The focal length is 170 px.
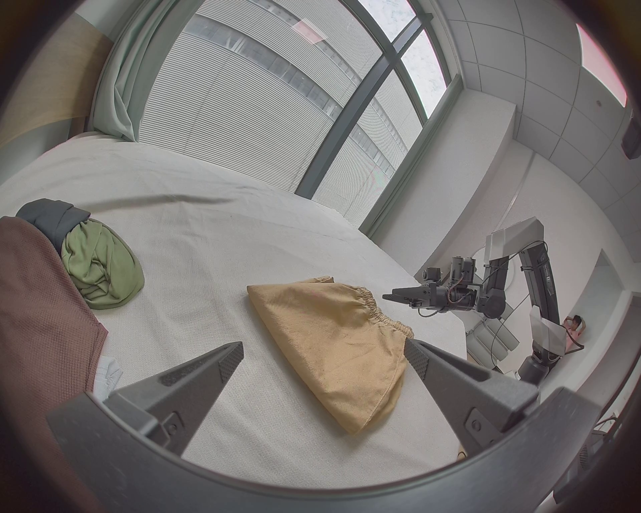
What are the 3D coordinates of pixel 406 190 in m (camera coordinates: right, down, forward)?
(1.025, -0.801, 1.865)

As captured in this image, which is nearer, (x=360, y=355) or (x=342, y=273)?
(x=360, y=355)

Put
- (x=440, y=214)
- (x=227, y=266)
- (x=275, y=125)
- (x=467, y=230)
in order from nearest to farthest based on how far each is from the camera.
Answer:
(x=227, y=266) → (x=275, y=125) → (x=440, y=214) → (x=467, y=230)

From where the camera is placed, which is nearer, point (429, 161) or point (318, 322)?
point (318, 322)

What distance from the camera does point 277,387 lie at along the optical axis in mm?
170

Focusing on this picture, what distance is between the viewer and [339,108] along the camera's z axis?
44.94 inches

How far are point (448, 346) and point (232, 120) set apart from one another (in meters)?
1.527

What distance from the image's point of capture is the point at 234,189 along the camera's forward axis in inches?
25.29

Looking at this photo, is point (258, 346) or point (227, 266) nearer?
point (258, 346)

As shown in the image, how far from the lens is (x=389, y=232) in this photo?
200.9cm

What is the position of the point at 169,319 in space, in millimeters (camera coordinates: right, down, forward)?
(-178, 74, 158)

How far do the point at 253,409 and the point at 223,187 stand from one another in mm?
689

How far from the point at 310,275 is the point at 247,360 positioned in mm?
258

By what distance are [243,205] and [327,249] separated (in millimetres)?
329

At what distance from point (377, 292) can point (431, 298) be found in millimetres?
244

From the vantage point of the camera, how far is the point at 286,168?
4.049ft

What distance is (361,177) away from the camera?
1.664 m

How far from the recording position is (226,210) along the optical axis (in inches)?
17.59

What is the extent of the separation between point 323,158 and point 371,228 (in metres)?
1.063

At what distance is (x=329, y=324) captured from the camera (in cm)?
27.2

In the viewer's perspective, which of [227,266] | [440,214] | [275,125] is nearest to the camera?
[227,266]

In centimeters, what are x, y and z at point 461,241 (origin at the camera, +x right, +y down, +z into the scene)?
(198.4, -21.8, 200.6)

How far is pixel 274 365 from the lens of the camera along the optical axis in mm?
194
